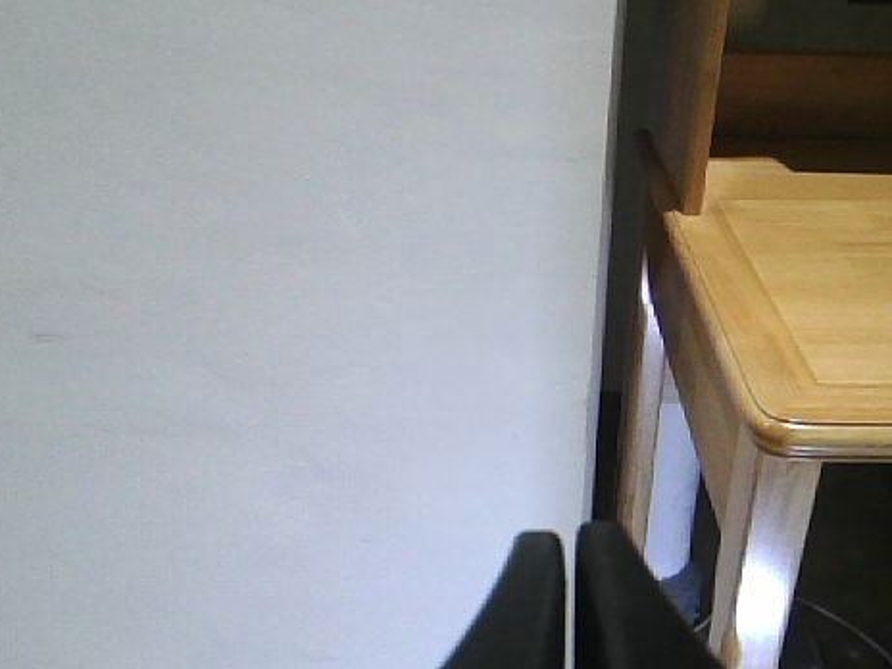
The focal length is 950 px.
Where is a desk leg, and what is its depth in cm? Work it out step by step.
Pixel: (771, 493)
Edges: (718, 560), (797, 577)
Size in the image = sqrt((797 - 718)**2 + (577 - 560)**2) = 81 px
Actual size ~ 5.1 cm
Distance from the camera = focal length * actual size / size in the image = 950 * 5.1 / 81 = 59.8 cm
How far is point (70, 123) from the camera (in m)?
0.683
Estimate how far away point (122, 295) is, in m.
0.751
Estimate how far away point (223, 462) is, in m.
0.833
